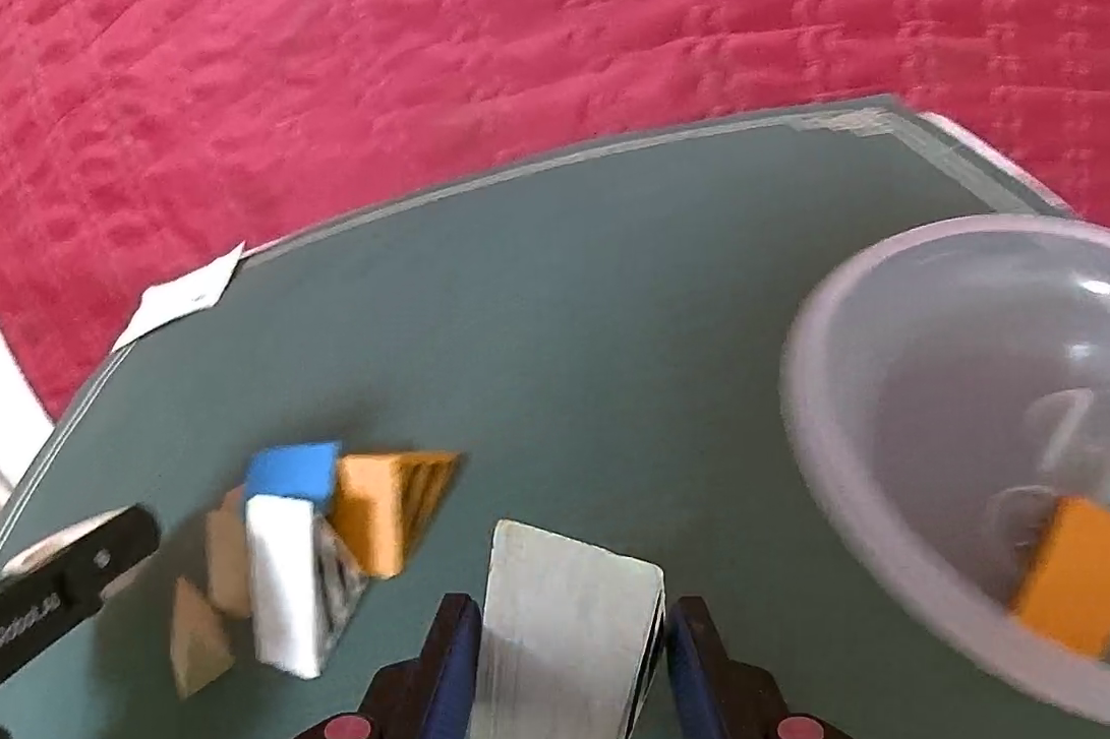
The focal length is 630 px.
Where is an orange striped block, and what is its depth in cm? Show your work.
Pixel: (391, 508)
Edges: (331, 502), (430, 518)
Size in pixels = √((430 − 331)² + (518 − 502)²) = 100 px
True size ≈ 3.6 cm
Distance from the camera = focal length × true size ÷ size in pixels = 630 × 3.6 ÷ 100 = 22.7 cm
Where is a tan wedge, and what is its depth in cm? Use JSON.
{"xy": [197, 651], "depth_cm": 18.5}
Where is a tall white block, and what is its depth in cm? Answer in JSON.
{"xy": [284, 590], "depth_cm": 18.8}
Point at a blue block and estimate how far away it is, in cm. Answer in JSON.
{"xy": [294, 468], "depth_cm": 21.2}
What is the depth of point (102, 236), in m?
0.559
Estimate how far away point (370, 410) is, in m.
0.288
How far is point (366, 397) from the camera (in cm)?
29.7
